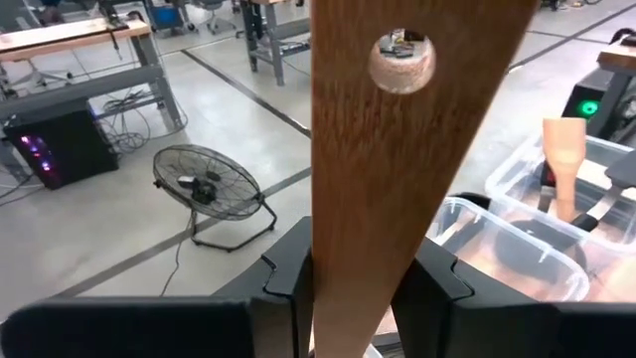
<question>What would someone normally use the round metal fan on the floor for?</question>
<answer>It is normally used to move air around and keep people or equipment cool.</answer>
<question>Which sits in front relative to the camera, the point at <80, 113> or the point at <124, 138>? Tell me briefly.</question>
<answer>The point at <80, 113> is closer to the camera.</answer>
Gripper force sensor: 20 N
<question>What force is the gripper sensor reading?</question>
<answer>The gripper force sensor is reading 20 N.</answer>
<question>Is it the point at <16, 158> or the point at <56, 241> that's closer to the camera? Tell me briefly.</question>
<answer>The point at <56, 241> is the nearer one.</answer>
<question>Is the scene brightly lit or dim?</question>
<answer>The scene is brightly lit, with light reflecting off the pale floor.</answer>
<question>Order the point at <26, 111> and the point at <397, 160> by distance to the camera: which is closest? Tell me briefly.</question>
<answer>The point at <397, 160> is closer to the camera.</answer>
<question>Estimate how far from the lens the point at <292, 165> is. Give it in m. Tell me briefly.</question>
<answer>I'd estimate 2.35 m.</answer>
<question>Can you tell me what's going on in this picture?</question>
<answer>A gripper holds a flat wooden piece with a hole in it close to the camera, with plastic bins of utensils, a floor fan and workbenches in a workshop-like room behind it.</answer>
